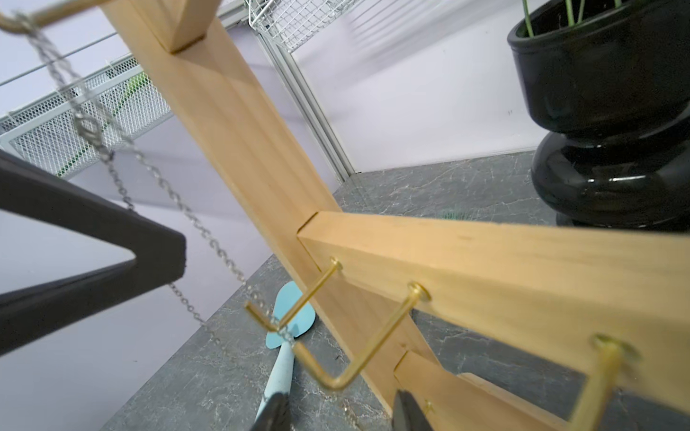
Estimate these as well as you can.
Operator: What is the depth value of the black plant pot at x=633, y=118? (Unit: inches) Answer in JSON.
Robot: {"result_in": 6.4}
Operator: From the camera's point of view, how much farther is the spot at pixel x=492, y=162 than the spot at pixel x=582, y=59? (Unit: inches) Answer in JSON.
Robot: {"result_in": 11.5}
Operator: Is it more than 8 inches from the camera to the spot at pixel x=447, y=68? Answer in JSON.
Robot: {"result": true}
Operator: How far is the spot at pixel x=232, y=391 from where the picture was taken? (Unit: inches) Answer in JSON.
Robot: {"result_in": 14.4}
